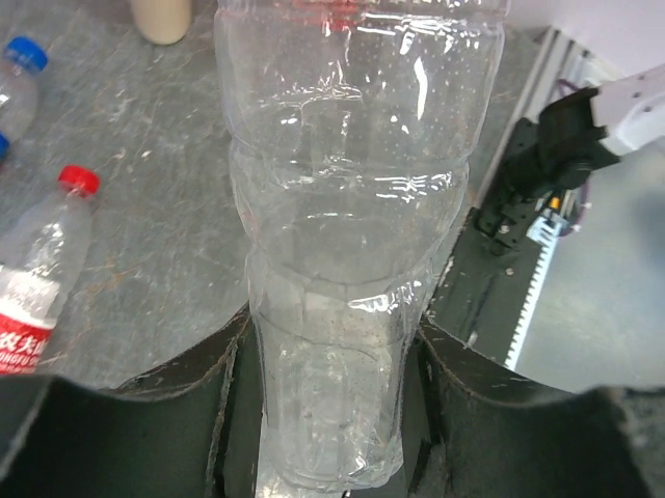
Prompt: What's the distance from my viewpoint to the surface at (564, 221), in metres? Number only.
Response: 0.558

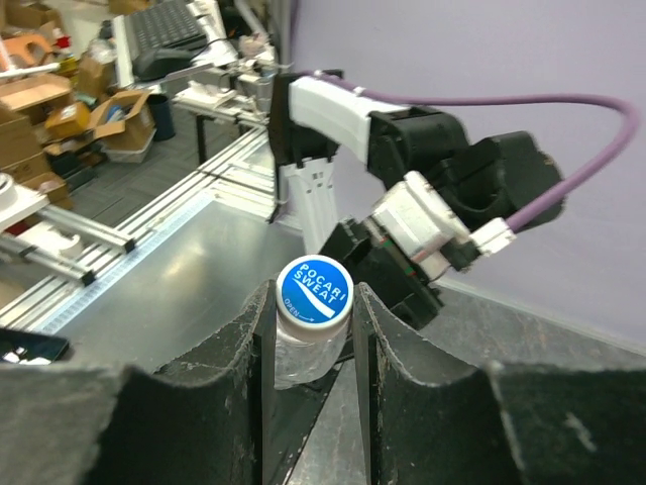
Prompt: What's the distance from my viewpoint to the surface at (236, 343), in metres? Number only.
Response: 0.093

